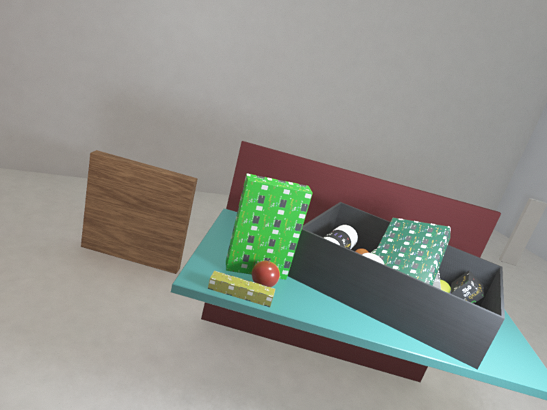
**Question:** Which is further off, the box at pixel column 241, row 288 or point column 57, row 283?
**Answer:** point column 57, row 283

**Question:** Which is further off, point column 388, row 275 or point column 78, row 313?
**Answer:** point column 78, row 313

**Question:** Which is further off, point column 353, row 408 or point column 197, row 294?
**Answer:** point column 353, row 408

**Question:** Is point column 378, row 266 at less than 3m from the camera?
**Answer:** Yep

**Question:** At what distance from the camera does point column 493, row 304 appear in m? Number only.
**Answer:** 1.27

